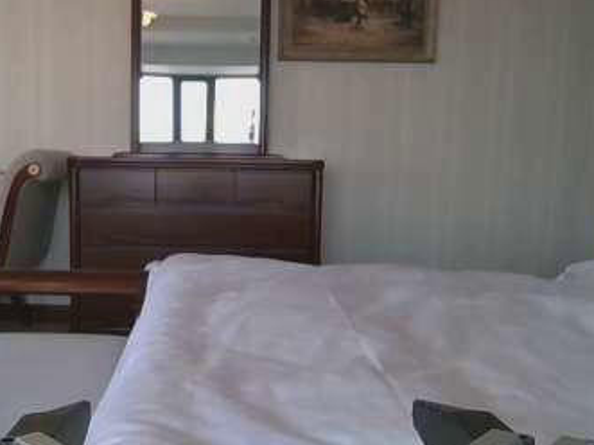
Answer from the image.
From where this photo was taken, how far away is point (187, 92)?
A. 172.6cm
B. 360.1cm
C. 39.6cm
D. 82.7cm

B. 360.1cm

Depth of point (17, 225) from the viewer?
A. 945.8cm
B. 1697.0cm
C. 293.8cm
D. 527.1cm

C. 293.8cm

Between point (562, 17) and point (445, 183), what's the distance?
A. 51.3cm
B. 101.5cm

B. 101.5cm

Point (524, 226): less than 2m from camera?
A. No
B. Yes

A. No

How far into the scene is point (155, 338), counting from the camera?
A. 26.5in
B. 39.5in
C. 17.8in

B. 39.5in

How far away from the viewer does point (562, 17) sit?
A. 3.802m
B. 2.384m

A. 3.802m

